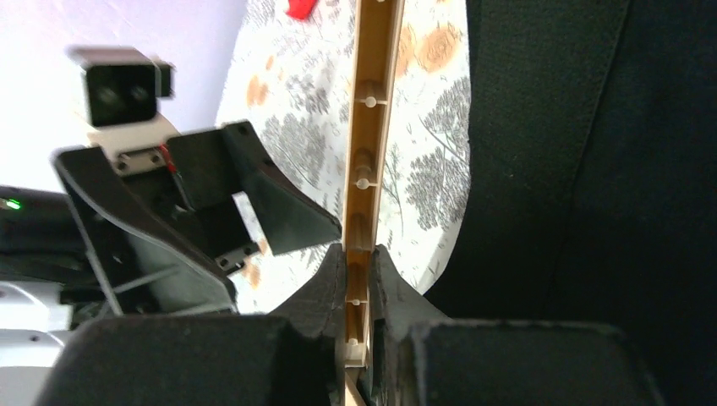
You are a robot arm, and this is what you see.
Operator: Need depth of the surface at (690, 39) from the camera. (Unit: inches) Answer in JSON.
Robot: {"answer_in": 4.9}
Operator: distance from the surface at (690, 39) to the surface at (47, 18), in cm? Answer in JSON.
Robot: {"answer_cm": 64.2}
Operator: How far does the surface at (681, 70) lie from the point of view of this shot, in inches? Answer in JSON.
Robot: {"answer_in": 5.1}
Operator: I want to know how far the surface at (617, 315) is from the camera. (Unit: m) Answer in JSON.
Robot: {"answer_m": 0.143}
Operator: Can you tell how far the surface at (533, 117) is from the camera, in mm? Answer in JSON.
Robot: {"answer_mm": 161}
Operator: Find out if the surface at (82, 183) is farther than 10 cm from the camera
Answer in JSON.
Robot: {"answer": true}
